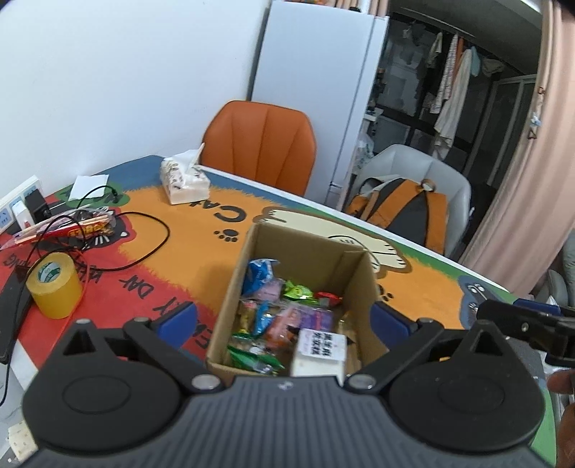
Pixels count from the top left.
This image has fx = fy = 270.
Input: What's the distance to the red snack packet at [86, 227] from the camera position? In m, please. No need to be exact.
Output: around 0.37 m
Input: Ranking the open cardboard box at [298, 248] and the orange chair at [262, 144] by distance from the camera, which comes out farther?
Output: the orange chair
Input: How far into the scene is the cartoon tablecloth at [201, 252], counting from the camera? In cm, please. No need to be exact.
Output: around 43 cm
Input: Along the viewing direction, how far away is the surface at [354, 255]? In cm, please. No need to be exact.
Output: around 35 cm
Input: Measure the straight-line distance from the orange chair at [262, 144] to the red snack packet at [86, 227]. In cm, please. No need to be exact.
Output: around 88 cm
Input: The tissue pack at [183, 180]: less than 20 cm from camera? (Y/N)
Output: N
